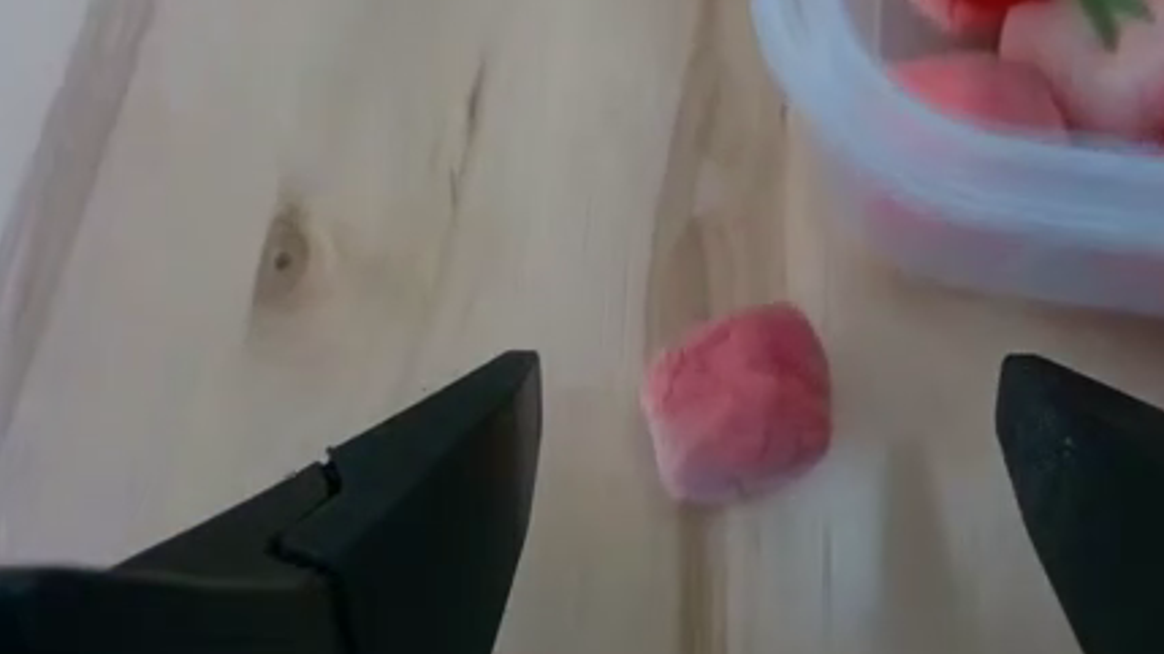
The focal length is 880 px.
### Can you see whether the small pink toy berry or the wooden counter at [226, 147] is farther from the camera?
the wooden counter

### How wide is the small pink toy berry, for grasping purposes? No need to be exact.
27 mm

